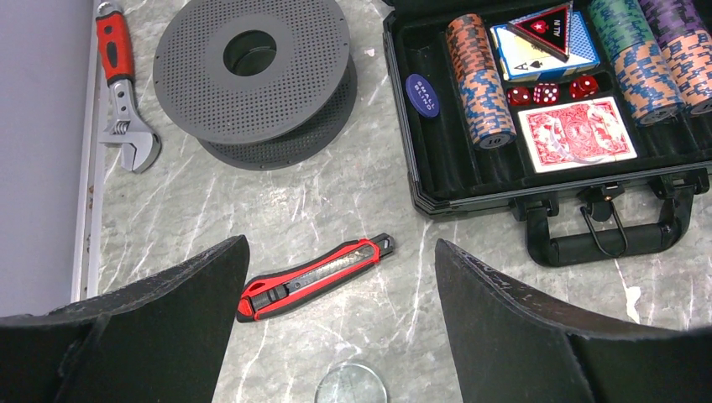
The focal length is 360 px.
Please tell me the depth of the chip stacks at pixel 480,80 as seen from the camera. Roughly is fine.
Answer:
approximately 34 centimeters
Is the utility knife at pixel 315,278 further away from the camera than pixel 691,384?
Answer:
yes
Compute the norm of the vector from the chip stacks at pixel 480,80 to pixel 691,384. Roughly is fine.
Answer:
approximately 34 centimeters
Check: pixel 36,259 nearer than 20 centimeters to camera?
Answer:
no
